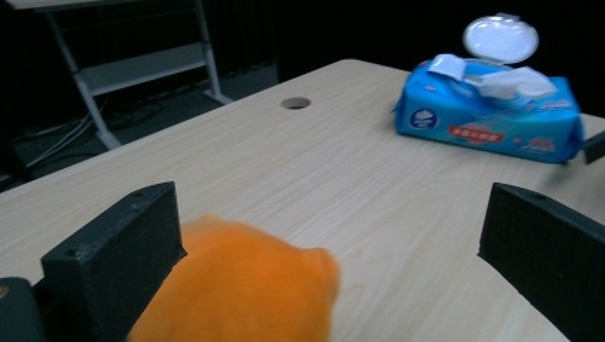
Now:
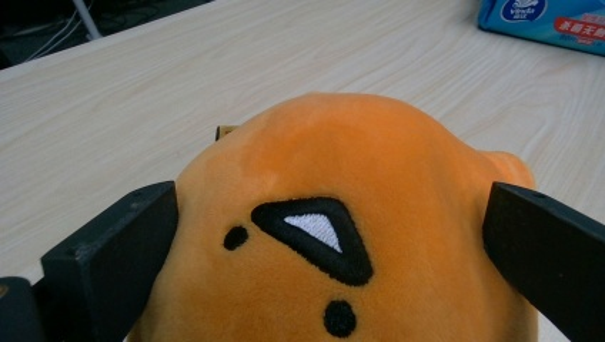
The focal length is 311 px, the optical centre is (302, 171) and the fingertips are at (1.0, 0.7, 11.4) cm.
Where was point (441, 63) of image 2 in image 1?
[360, 166]
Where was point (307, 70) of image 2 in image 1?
[250, 179]
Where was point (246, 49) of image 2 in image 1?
[203, 163]
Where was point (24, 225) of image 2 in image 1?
out of view
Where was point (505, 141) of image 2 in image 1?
[400, 234]
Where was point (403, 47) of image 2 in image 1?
[331, 154]
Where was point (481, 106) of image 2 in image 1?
[386, 203]
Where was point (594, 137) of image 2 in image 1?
[473, 226]
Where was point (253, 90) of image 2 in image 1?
[202, 199]
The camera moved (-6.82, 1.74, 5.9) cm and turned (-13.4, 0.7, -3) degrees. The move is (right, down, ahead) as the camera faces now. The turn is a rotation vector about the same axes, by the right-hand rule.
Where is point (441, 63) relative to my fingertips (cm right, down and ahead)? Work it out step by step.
In image 1: (360, 166)
Lens distortion: small
Without the rotation = (360, 166) rotated by (13.4, -0.7, 3) degrees = (360, 95)
Disparity in x = 360 − 441 = -81 px
Pixels from centre = 360 − 302 = 58 px
Depth = (focal length × move right − pixels from centre × move ahead) ÷ disparity = (311 × (-6.82) − 58 × 5.9) ÷ (-81) = (-2121.02 − 342.2) ÷ (-81) = -2463.22 ÷ (-81) = 30.4 cm
Right of the camera ≈ 13.7 cm
Down from the camera ≈ -10.7 cm
From the fingertips = (right, down, depth) − fingertips = (13.7, -10.7, 30.4) − (1.0, 0.7, 11.4) = (12.7, -11.4, 19.0) cm
If I closed now, would that point be between the fingertips? no
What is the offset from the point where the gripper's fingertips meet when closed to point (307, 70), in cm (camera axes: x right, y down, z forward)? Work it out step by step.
In image 1: (250, 179)
Lens distortion: small
Without the rotation = (250, 179) rotated by (13.4, -0.7, 3) degrees = (246, 102)
Disparity in x = 246 − 307 = -61 px
Pixels from centre = 246 − 302 = -56 px
Depth = (focal length × move right − pixels from centre × move ahead) ÷ disparity = (311 × (-6.82) − (-56) × 5.9) ÷ (-61) = (-2121.02 − (-330.4)) ÷ (-61) = -1790.62 ÷ (-61) = 29.4 cm
Right of the camera = (x − centre x) × depth ÷ focal length = (307 − 302) × 29.4 ÷ 311 = 0.5 cm
Down from the camera = (y − centre y) × depth ÷ focal length = (70 − 171) × 29.4 ÷ 311 = -9.5 cm
From the fingertips = (right, down, depth) − fingertips = (0.5, -9.5, 29.4) − (1.0, 0.7, 11.4) = (-0.5, -10.2, 18.0) cm
If I closed now, would that point be between the fingertips? no
